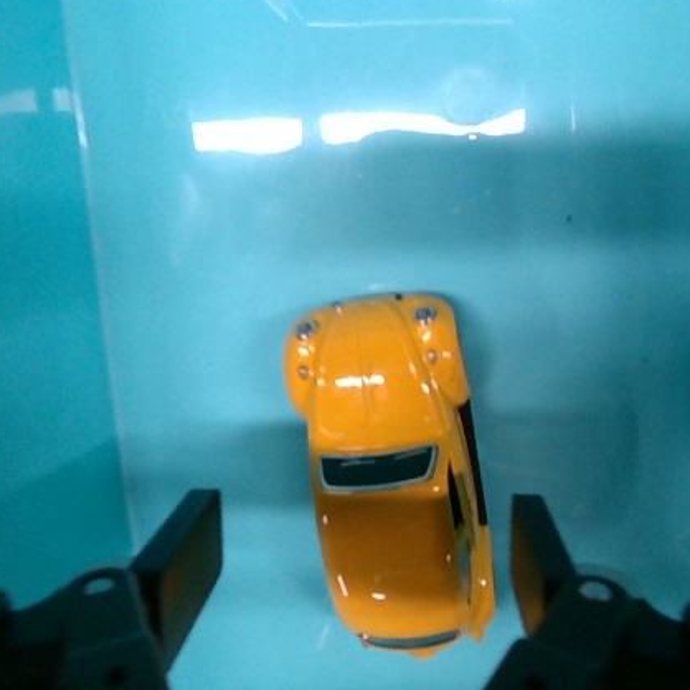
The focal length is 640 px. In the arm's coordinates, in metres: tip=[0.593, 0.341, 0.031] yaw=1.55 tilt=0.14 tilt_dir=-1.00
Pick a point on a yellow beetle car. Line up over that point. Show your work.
Yellow beetle car: pixel (390, 469)
Going straight down, the gripper lands at: (366, 542)
Offset right in the picture ~ 0.008 m
Offset up in the picture ~ 0.021 m
Picture right, in the arm's axes = (cos(yaw), sin(yaw)) = (cos(1.55), sin(1.55)) = (0.021, 1.000)
Picture up, in the arm's axes = (-sin(yaw), cos(yaw)) = (-1.000, 0.021)
Move = offset right * picture right + offset up * picture up = 0.008 * (0.021, 1.000) + 0.021 * (-1.000, 0.021) = (-0.021, 0.008) m
New position = tip + move = (0.593, 0.341) + (-0.021, 0.008) = (0.572, 0.349) m
Distance to move = sqrt((-0.021)**2 + 0.008**2) = 0.022 m
Lined up before moving (within 0.02 m)? 0.022 >= 0.02, so no
